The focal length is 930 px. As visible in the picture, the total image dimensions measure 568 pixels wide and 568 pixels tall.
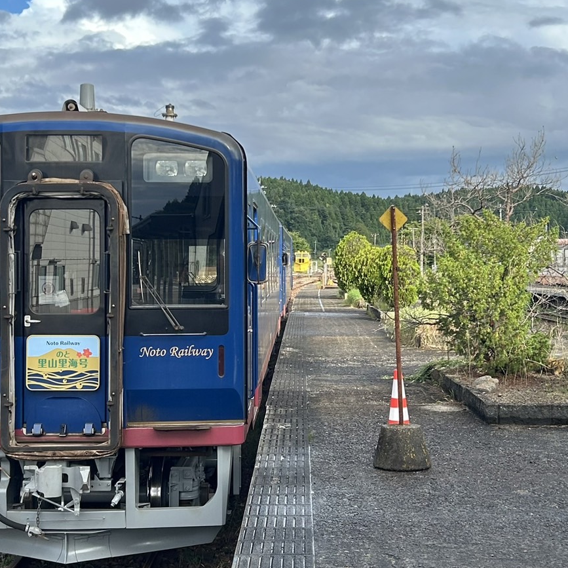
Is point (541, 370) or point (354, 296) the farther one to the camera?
point (354, 296)

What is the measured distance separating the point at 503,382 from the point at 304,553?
7284 mm

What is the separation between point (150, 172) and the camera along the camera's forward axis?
6511 millimetres

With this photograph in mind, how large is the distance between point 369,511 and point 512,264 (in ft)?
21.5

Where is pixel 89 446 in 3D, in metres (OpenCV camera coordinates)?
(-1.31, 1.10, 6.24)

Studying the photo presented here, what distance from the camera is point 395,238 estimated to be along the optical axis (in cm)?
895

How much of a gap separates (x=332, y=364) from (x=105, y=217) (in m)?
11.2

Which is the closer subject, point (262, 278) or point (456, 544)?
point (456, 544)

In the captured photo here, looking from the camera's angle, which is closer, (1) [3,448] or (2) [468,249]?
(1) [3,448]

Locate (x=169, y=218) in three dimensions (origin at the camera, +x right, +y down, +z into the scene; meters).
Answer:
(-0.81, -0.46, 6.55)

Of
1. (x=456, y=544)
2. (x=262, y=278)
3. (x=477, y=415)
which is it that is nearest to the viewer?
(x=456, y=544)

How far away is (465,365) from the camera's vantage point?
13.5 m

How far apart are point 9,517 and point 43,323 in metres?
1.38

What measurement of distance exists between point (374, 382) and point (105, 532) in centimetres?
838

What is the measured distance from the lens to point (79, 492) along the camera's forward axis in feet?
20.7

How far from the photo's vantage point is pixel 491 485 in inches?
307

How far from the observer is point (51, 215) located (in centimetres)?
634

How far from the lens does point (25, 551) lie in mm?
6580

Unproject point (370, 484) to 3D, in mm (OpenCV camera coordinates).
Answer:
(735, 1704, 7877)

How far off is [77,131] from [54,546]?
2.92m

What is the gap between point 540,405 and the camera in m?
10.5

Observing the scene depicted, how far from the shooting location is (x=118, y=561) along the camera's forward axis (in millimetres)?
7344

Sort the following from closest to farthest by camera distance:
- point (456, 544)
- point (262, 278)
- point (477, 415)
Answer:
point (456, 544)
point (262, 278)
point (477, 415)
